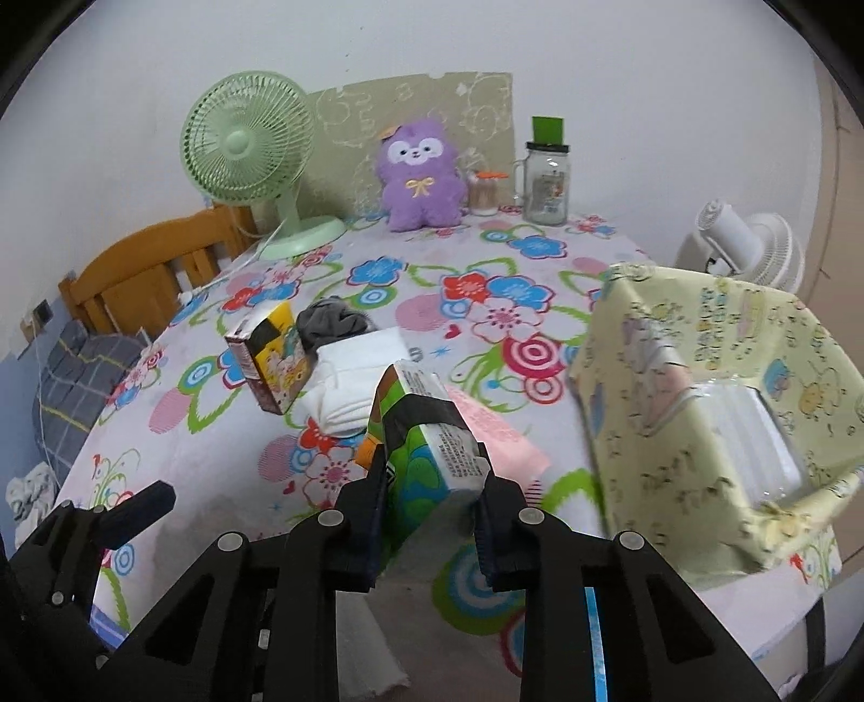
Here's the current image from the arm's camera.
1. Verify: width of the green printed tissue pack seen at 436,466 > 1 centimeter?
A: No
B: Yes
B: Yes
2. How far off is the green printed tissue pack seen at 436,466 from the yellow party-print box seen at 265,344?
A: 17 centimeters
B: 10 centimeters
A: 17 centimeters
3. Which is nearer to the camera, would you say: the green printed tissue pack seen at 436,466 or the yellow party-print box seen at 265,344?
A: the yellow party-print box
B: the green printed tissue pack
B: the green printed tissue pack
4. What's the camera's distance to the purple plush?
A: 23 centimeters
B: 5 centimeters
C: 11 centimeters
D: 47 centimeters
D: 47 centimeters
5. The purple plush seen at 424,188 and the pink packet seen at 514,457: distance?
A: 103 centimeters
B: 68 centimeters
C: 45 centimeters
C: 45 centimeters
